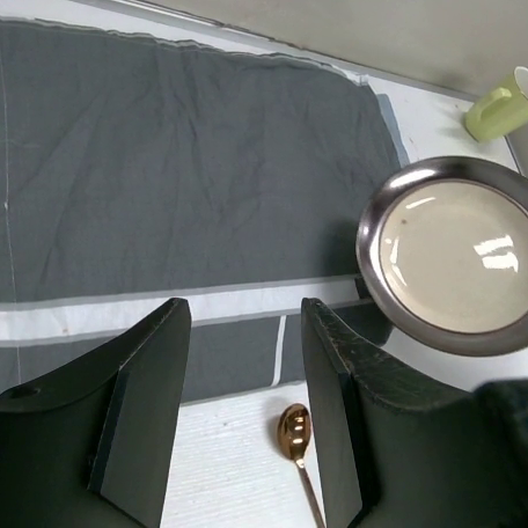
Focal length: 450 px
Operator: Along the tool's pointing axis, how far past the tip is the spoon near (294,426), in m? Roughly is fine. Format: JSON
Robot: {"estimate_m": 0.06}
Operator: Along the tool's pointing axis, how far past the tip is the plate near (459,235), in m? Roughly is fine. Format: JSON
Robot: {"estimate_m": 0.25}
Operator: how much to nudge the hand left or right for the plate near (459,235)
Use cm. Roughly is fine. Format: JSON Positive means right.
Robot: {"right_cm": 22}
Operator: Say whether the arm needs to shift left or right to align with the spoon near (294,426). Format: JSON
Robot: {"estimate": "right"}
